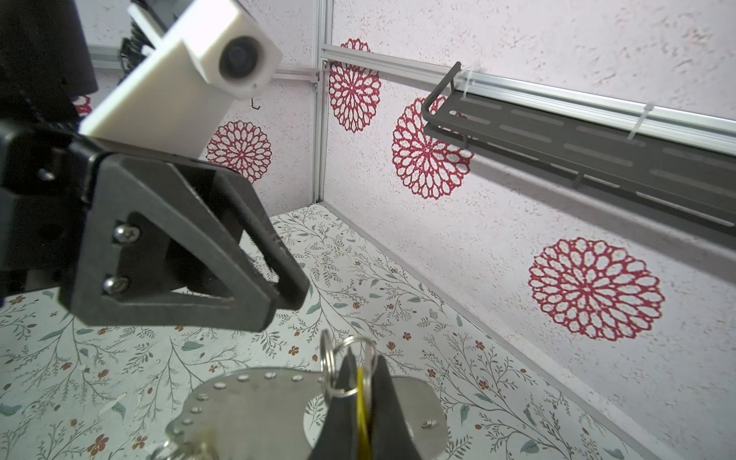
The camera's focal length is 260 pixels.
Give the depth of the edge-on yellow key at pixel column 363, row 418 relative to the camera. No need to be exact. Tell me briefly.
7 centimetres from the camera.
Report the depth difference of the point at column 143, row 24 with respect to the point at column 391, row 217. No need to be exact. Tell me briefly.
Something like -61 centimetres.
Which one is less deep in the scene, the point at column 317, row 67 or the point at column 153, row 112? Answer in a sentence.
The point at column 153, row 112 is nearer.
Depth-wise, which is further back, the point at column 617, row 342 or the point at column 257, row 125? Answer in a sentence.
The more distant is the point at column 257, row 125.
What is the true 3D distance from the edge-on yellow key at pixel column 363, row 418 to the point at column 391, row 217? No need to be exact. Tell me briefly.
Somewhere around 65 centimetres.
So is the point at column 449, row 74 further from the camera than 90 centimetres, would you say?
no
